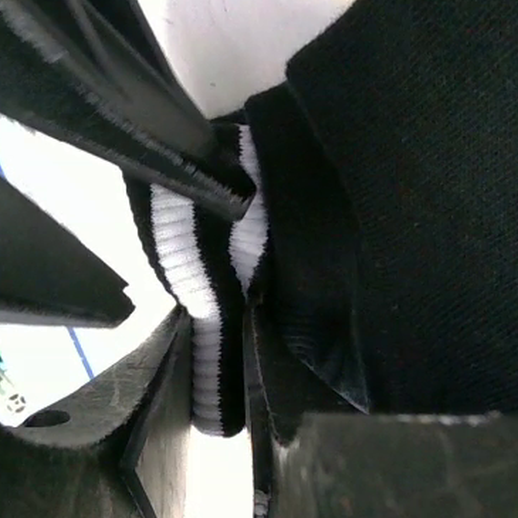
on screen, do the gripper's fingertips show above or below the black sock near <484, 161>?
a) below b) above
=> a) below
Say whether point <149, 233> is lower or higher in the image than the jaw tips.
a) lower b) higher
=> b) higher
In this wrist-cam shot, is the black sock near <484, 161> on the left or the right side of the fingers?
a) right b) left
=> a) right
